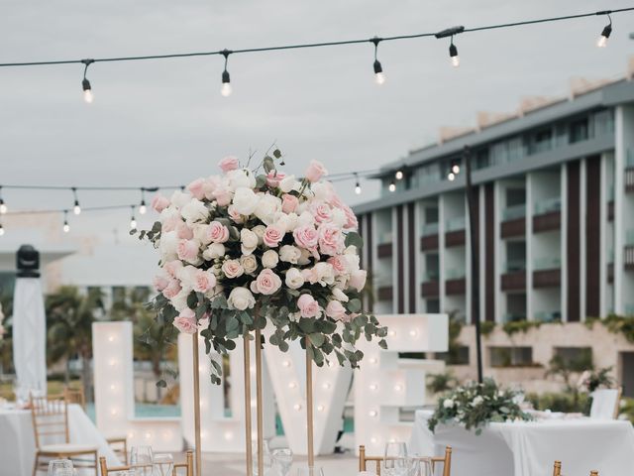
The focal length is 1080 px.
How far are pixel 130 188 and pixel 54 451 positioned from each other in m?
4.56

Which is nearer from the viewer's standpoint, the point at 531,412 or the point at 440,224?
the point at 531,412

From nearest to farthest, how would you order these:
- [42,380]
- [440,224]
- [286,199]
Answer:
[286,199] < [42,380] < [440,224]

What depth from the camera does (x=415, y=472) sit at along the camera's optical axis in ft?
12.7

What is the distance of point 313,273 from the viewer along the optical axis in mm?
3484

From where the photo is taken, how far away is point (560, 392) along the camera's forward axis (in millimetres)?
26547

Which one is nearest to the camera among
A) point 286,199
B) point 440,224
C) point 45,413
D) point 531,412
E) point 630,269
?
point 286,199

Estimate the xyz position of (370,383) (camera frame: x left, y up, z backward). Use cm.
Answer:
(-57, -153, -1140)

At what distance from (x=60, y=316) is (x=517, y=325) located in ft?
46.1

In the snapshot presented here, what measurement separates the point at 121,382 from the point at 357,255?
8942mm

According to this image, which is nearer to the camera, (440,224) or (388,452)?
(388,452)

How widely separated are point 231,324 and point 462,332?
107 feet

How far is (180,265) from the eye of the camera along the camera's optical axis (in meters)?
3.59

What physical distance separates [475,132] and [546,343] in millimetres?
9507

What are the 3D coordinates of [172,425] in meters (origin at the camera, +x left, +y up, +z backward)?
(1.67, -2.17, -12.47)

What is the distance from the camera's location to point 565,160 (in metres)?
31.1

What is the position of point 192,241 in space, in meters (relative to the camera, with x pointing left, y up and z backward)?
(0.41, -0.01, -3.53)

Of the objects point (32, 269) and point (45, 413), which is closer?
point (45, 413)

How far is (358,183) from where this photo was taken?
12977mm

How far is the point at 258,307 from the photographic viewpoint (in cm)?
360

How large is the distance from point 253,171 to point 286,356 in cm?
833

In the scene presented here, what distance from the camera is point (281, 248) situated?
11.5ft

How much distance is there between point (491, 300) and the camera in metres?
35.5
